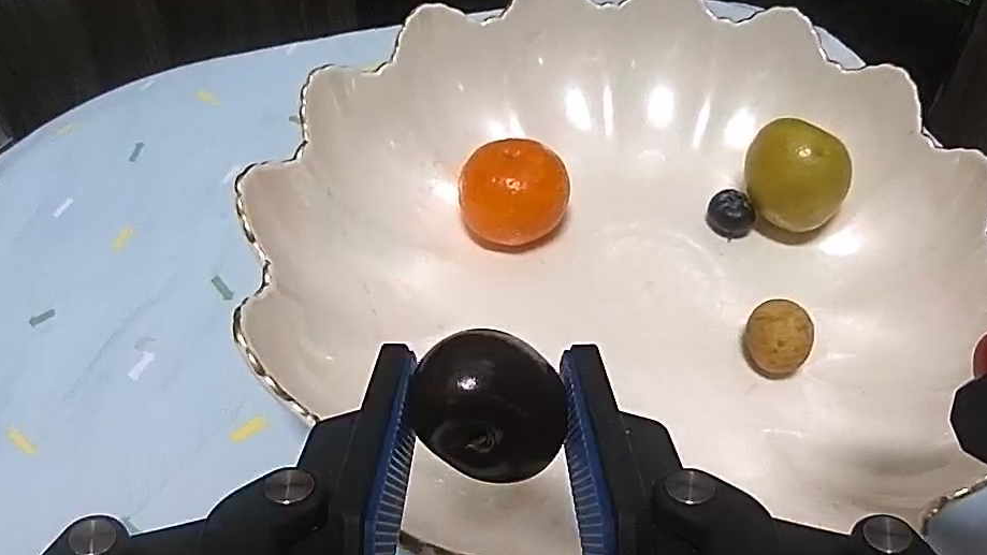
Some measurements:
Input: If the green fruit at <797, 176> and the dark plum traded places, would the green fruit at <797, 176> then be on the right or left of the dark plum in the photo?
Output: left
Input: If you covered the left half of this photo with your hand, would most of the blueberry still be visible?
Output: yes
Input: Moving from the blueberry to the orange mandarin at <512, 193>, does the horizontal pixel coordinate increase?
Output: no
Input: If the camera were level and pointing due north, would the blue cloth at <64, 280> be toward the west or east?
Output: west
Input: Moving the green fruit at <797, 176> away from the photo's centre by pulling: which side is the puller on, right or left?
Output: right
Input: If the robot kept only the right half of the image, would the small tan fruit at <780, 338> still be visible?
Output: yes
